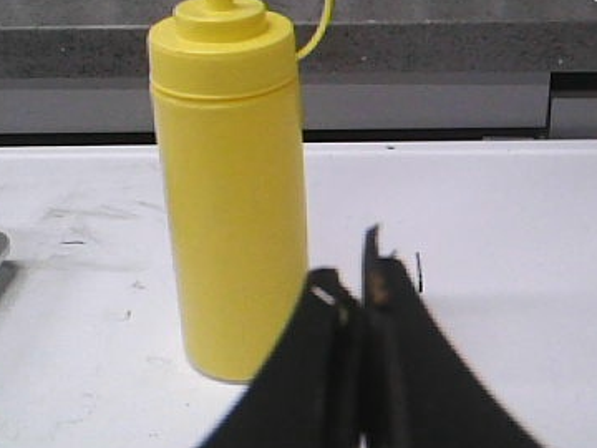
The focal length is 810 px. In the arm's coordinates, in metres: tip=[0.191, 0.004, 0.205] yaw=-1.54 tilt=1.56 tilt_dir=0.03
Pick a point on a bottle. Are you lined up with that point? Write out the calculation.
Bottle: pixel (228, 175)
Where the gripper would land if lowered vertically: below the picture
Gap right in the picture ≈ -0.056 m
Gap up in the picture ≈ 0.204 m
Picture right, in the arm's axes = (cos(yaw), sin(yaw)) = (cos(-1.54), sin(-1.54)) = (0.031, -1.000)
Picture up, in the arm's axes = (-sin(yaw), cos(yaw)) = (1.000, 0.031)
Move = gap right × picture right + gap up × picture up = -0.056 × (0.031, -1.000) + 0.204 × (1.000, 0.031) = (0.202, 0.062) m
New position = tip + move = (0.191, 0.004) + (0.202, 0.062) = (0.393, 0.066) m
Distance to move = √(0.202² + 0.062²) = 0.211 m
Lined up (within 0.02 m)? 0.211 ≥ 0.02, so no
